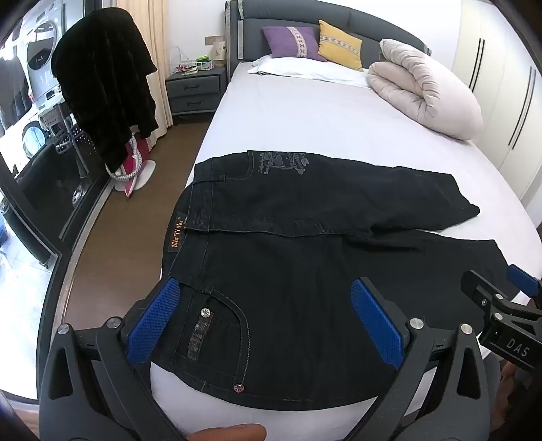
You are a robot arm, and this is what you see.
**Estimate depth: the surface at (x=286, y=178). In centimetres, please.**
40.0 cm.

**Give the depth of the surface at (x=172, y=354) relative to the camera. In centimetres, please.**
19.2 cm.

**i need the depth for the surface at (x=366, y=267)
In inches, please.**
11.8 in.

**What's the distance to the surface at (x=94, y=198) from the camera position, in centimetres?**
110.3 cm.

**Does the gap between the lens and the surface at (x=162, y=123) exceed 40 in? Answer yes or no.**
Yes.

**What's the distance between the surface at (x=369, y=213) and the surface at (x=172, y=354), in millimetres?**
380 mm.

